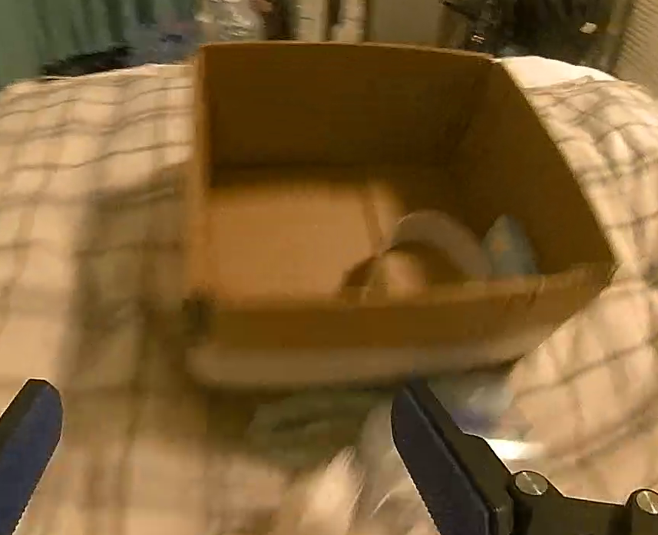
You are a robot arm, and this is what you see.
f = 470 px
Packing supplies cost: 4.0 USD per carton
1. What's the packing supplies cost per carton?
Packing supplies cost 4.0 USD per carton.
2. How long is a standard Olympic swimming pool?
50 metres
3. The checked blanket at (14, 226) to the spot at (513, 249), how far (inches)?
Looks like 12.9 inches.
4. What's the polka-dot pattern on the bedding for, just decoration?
It's checked, not polka-dot.
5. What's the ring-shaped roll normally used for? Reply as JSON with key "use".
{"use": "sticking or sealing things"}
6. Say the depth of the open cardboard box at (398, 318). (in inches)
Close to 7.7 inches.
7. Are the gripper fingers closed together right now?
No, the gripper fingers are wide apart.
